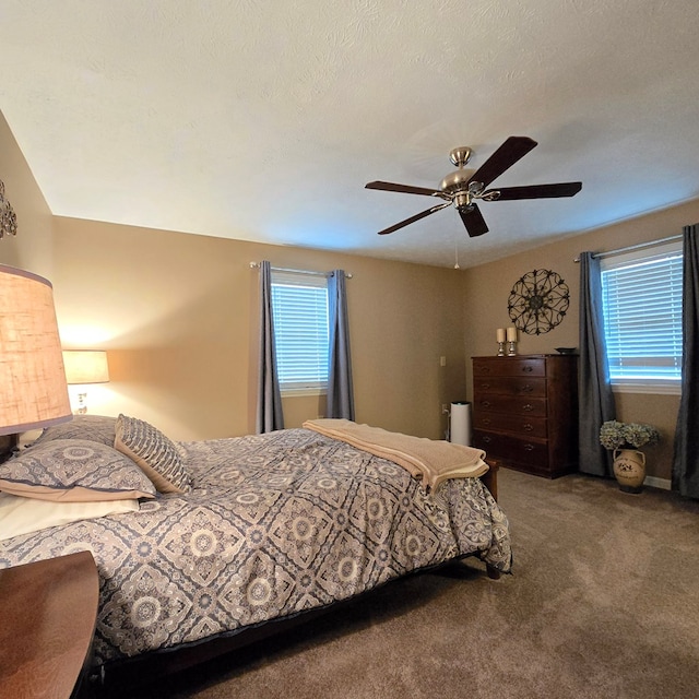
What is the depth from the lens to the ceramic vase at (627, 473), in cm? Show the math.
Edge pixels: (630, 448), (630, 492)
Physical size across the view ~ 38.8 cm
Size in pixels = 492 - 448 = 44 px
Focal length ~ 390 px
Depth = focal length * physical size / size in pixels = 390 * 38.8 / 44 = 343.9 cm
